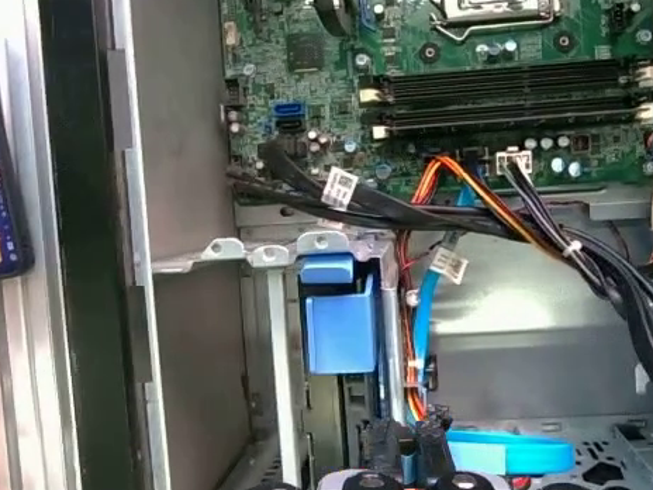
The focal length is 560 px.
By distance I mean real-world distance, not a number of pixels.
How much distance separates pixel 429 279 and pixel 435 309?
0.063 meters

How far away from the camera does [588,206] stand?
30.6cm

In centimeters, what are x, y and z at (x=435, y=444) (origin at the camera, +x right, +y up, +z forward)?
(2.8, -5.1, 14.1)

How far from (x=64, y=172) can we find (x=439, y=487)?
144 mm

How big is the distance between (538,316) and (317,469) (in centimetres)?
18.7

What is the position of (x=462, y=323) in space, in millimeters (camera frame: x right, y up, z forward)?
(83, -47, 335)

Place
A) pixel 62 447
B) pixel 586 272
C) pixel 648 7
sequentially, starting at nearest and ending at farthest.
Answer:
pixel 586 272, pixel 648 7, pixel 62 447

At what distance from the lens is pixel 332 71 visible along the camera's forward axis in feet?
1.042

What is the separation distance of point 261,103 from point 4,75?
0.582 ft

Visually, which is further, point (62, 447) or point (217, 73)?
point (62, 447)

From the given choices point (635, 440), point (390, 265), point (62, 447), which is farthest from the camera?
point (62, 447)

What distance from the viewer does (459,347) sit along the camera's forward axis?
33.6 centimetres

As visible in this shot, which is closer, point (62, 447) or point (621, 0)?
point (621, 0)

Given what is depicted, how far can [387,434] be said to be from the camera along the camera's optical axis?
0.513 ft

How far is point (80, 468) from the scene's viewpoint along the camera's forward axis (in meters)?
0.187

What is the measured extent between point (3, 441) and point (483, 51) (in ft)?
1.312

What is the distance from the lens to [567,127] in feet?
0.971

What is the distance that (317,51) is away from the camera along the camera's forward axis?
0.317 meters

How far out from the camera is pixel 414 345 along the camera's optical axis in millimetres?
268

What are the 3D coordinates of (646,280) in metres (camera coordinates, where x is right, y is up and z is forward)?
(0.143, -0.016, 0.238)

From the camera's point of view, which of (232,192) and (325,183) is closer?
(325,183)

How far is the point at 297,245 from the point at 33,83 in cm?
27.7

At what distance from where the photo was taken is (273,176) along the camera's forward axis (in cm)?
32.1
